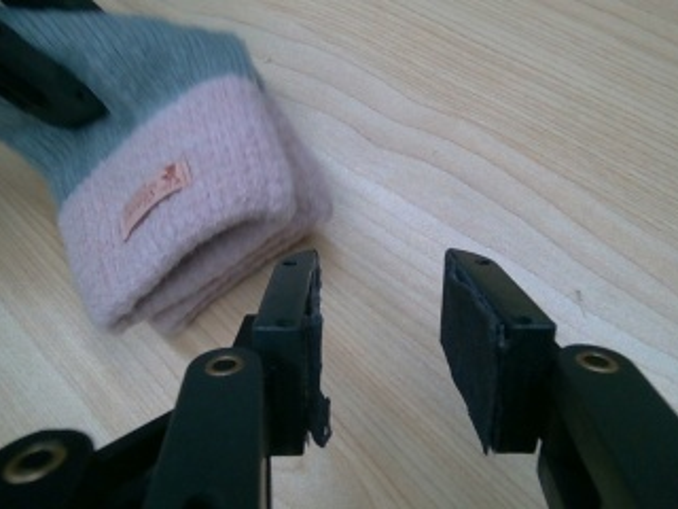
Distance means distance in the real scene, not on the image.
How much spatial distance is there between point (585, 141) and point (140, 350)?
188mm

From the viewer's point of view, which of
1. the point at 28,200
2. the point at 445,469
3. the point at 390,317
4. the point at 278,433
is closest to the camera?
the point at 278,433

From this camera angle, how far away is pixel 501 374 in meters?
0.07

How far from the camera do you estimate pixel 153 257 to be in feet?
0.47

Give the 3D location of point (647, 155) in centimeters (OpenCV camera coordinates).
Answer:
(12.0, -3.8, 17.7)

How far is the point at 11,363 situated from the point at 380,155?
6.30 inches

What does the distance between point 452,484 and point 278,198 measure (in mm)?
103

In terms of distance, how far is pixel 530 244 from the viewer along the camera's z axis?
16.8cm

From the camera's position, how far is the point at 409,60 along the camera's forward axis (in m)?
0.21

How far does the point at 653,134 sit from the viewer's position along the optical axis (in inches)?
7.10

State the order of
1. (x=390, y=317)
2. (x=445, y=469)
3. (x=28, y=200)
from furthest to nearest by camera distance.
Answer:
(x=28, y=200) > (x=390, y=317) > (x=445, y=469)

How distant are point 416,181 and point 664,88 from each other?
0.366ft

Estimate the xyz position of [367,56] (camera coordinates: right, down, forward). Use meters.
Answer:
(0.013, -0.090, 0.209)

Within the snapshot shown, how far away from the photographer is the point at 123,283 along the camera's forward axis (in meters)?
0.14

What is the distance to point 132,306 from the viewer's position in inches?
5.85

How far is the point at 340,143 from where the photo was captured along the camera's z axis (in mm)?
192

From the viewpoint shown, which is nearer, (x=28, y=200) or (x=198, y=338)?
(x=198, y=338)

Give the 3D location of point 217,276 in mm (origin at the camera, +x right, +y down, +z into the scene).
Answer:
(-42, 8, 159)

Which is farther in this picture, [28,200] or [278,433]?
[28,200]

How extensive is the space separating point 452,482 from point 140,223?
0.13 m

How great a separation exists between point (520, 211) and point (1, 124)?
0.636 ft

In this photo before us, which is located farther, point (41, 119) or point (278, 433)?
point (41, 119)

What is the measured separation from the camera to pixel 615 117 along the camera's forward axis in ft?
0.61
